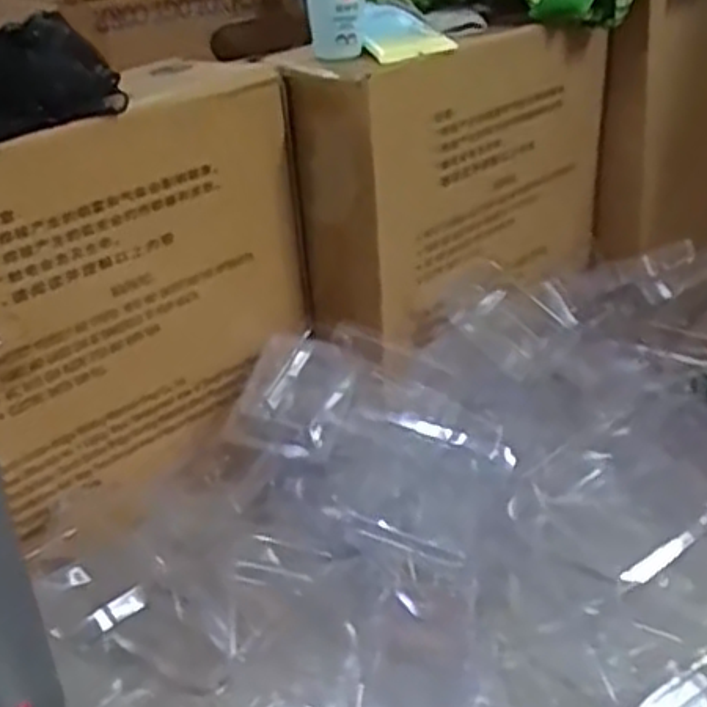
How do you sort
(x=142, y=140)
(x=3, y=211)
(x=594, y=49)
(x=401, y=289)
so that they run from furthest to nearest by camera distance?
(x=594, y=49)
(x=401, y=289)
(x=142, y=140)
(x=3, y=211)

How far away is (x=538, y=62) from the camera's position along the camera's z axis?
2.249ft

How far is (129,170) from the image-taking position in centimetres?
53.8

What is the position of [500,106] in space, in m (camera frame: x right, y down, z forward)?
(0.105, -0.179, 0.672)

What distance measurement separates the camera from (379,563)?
0.53 meters

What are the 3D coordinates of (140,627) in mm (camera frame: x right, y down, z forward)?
(-127, 163, 544)

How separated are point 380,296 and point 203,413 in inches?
5.83

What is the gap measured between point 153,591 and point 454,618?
0.18 m

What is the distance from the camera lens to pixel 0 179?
48.4 centimetres

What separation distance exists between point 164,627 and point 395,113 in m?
0.35

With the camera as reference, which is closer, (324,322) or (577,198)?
(324,322)

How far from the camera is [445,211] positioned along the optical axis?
0.67 m

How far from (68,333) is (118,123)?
0.13m

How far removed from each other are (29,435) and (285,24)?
0.47m

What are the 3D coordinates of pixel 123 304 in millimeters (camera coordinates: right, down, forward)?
(-144, -31, 567)

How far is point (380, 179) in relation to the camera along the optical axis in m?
0.61

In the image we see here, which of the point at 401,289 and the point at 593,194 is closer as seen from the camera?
the point at 401,289

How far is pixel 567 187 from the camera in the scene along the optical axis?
0.77 meters

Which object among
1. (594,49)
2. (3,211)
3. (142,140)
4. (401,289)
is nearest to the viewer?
(3,211)

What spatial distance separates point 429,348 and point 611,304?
0.554 feet

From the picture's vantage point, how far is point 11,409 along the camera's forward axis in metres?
0.53

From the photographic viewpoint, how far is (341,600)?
1.663 feet

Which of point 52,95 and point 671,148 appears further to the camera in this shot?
point 671,148
